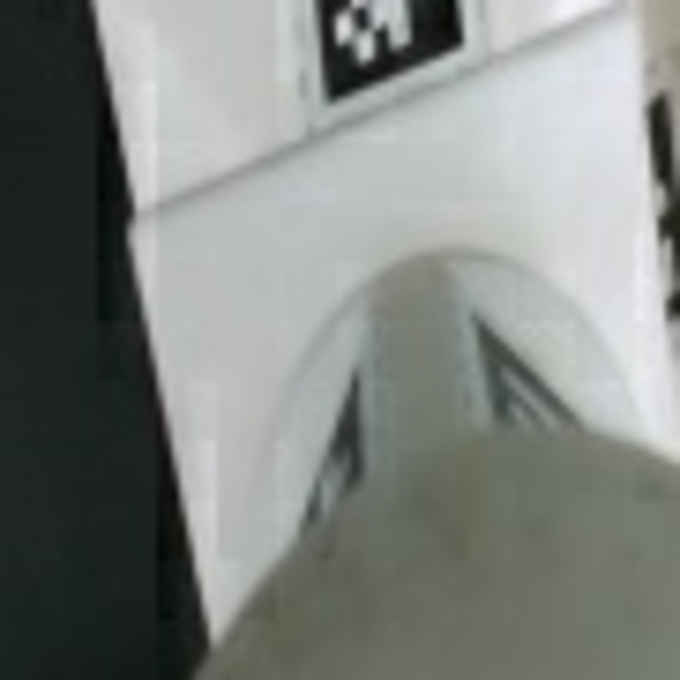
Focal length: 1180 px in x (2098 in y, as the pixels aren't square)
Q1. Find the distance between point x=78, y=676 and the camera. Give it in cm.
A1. 21.1 centimetres.

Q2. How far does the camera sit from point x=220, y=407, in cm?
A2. 13.5 centimetres.

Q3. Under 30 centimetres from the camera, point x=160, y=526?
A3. Yes.

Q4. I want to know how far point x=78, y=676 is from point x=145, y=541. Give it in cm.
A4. 1.9 centimetres.

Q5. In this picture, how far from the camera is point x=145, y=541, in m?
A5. 0.206 metres.

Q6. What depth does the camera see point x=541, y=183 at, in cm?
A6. 12.8 centimetres.

